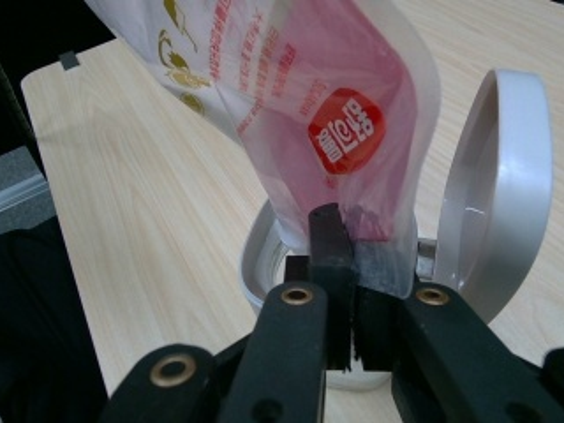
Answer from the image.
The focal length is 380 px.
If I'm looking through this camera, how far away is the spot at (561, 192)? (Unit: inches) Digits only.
10.9

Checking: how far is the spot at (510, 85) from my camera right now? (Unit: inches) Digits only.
3.8

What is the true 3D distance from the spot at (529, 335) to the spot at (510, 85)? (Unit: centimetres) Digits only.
19.0

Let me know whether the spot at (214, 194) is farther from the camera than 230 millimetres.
yes

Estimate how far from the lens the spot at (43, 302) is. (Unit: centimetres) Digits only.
38.7

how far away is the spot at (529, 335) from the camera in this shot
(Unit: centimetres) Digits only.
22.2

